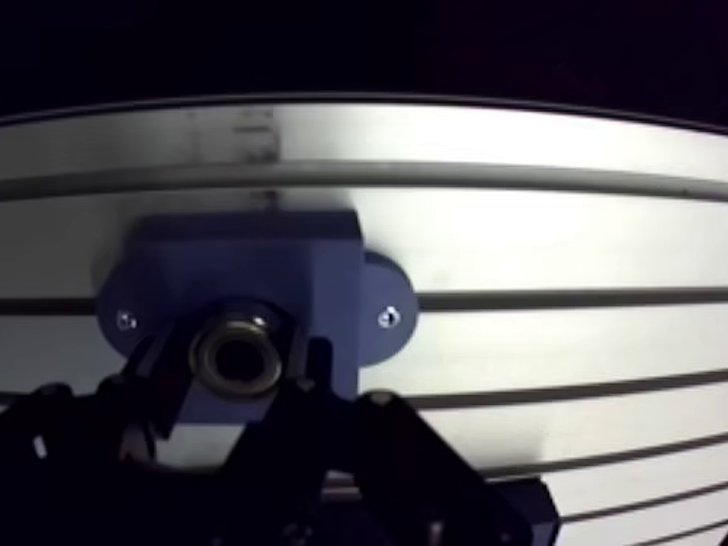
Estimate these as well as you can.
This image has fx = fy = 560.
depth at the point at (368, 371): 22.2 cm.
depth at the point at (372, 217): 19.2 cm.
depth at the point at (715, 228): 20.7 cm.
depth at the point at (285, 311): 17.9 cm.
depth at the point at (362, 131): 17.9 cm.
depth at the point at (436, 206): 19.3 cm.
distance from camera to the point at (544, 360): 22.9 cm.
